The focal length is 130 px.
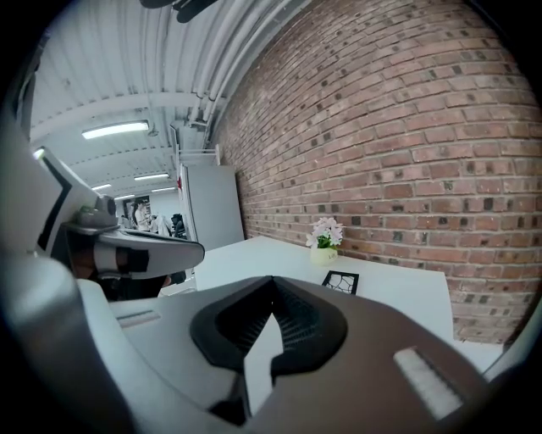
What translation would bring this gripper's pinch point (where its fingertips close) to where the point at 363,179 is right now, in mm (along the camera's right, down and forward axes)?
(380, -190, 342)

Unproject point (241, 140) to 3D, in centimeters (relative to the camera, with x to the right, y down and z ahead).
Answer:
(-32.1, -76.4, 122.1)

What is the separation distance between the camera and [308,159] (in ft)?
2.125

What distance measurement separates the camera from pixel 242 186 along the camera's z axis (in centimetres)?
137.3

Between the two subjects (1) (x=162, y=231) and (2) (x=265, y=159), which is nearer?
(2) (x=265, y=159)

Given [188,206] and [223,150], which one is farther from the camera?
[223,150]

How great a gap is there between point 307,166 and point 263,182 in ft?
1.470

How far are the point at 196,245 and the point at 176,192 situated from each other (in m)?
5.650

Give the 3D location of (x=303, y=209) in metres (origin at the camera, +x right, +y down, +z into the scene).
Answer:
(0.185, -0.018, 0.741)

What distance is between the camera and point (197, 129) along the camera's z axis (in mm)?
1894

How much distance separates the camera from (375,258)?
1.451 feet

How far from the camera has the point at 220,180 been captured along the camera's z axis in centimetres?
124.2

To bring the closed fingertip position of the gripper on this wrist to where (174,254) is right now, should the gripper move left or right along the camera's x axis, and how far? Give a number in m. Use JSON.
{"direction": "left", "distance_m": 0.077}

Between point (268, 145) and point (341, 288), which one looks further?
point (268, 145)

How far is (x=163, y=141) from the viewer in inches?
88.65

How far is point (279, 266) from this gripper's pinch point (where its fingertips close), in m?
0.495

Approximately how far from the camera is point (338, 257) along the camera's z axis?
541 mm

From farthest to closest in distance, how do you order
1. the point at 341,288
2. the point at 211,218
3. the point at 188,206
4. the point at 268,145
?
the point at 211,218 → the point at 188,206 → the point at 268,145 → the point at 341,288

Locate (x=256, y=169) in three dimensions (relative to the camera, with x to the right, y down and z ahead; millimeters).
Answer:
(-142, -386, 1087)

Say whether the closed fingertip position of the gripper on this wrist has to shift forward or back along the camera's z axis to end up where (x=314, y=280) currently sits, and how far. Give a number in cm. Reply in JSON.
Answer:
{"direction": "forward", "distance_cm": 30.9}

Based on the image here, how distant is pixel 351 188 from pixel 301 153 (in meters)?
0.342

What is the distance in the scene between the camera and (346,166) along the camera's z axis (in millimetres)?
495

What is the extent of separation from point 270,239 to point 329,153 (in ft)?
2.419

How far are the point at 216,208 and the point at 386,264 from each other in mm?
1330

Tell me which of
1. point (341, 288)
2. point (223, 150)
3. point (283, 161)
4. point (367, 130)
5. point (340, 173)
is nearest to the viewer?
point (341, 288)

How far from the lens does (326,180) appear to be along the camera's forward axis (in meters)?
0.591

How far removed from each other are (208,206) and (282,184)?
2.515 ft
